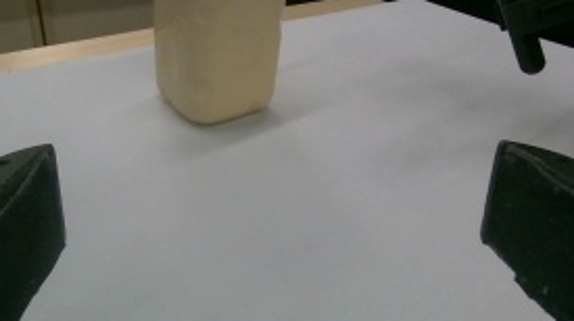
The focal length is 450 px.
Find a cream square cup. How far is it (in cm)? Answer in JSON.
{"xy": [216, 21], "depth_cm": 30.6}
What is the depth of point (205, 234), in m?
0.26
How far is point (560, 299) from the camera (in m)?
0.07
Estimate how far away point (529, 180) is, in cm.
8.1
